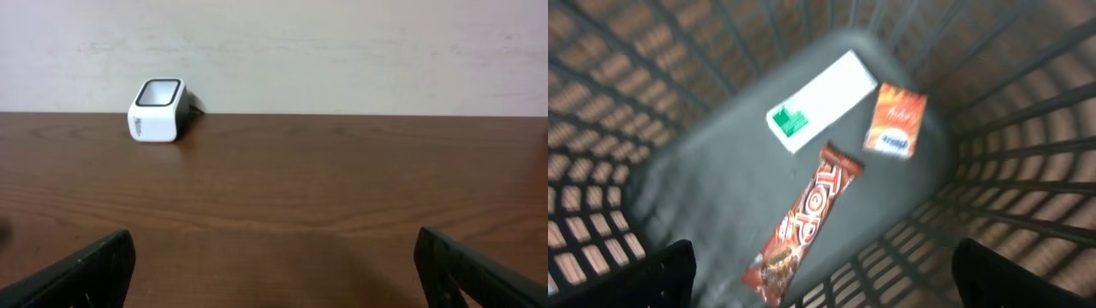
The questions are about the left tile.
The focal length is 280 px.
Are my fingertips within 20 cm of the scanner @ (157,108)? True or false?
False

